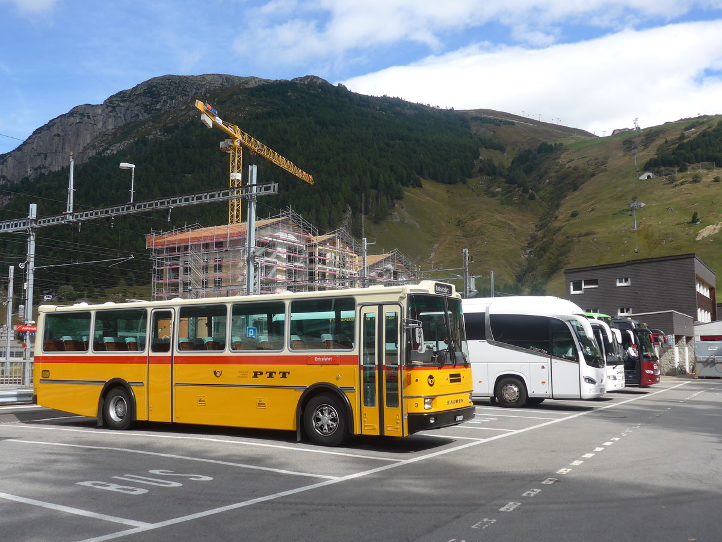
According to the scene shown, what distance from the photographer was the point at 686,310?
5706cm

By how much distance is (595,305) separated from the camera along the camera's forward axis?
60.0 m

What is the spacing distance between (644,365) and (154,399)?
73.5 feet

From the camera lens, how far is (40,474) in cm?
872

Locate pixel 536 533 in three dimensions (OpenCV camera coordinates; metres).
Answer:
(1.58, 2.36, 5.79)

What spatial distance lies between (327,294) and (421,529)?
6082 mm

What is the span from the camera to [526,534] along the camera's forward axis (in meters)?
5.75

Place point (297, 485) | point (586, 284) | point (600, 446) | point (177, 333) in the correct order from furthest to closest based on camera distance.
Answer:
1. point (586, 284)
2. point (177, 333)
3. point (600, 446)
4. point (297, 485)

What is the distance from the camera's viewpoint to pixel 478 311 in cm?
2069

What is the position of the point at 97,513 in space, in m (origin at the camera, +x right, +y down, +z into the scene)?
(-2.71, 2.50, 6.62)

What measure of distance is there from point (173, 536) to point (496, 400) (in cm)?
1569

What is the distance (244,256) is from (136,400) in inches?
2242

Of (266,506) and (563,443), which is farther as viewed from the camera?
(563,443)

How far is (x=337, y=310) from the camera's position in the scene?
11406 mm

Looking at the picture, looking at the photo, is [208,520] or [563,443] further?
[563,443]

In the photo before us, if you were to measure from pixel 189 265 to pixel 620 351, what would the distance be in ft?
179

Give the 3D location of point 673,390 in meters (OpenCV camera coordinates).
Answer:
(14.43, 5.51, 29.67)

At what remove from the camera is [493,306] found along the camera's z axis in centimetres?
2047

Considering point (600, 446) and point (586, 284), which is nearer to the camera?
point (600, 446)

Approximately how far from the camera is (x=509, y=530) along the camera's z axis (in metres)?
5.89

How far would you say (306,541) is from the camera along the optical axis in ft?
18.5

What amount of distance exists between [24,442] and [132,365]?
266cm

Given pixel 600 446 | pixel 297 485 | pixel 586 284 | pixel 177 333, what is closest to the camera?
pixel 297 485
